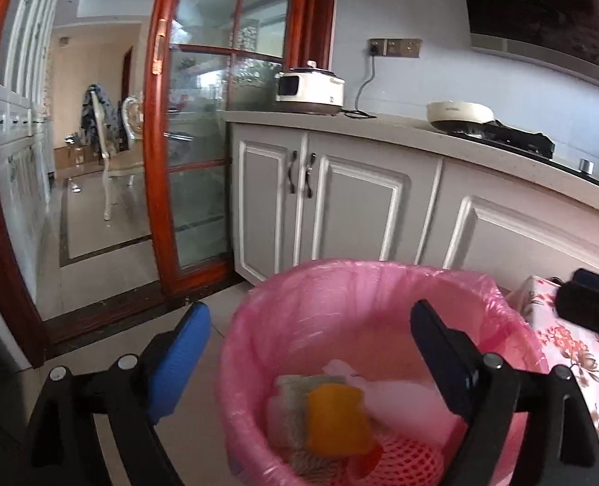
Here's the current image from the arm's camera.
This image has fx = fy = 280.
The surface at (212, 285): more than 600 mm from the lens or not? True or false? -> true
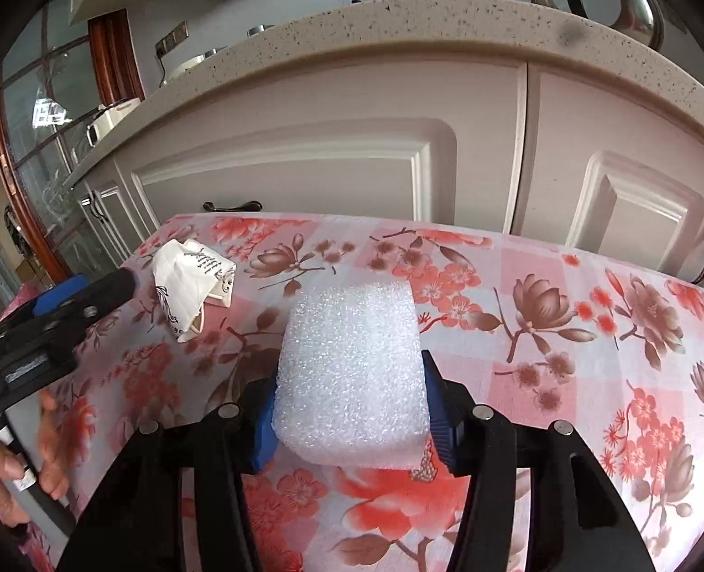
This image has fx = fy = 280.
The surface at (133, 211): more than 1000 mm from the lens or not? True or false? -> false
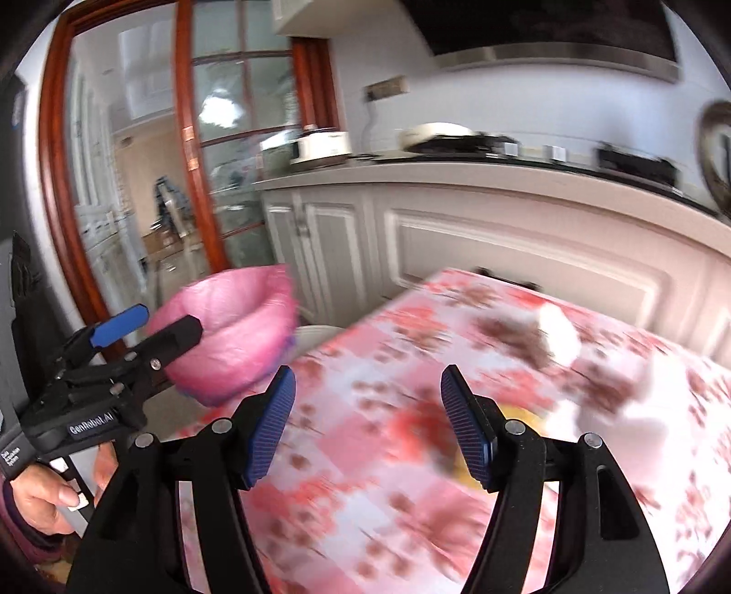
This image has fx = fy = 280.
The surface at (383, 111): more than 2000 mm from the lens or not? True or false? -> false
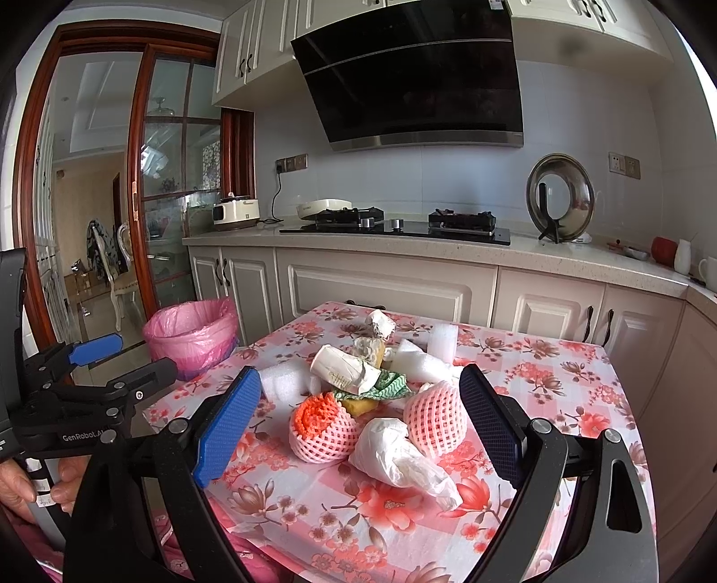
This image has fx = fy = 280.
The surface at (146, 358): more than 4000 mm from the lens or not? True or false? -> false
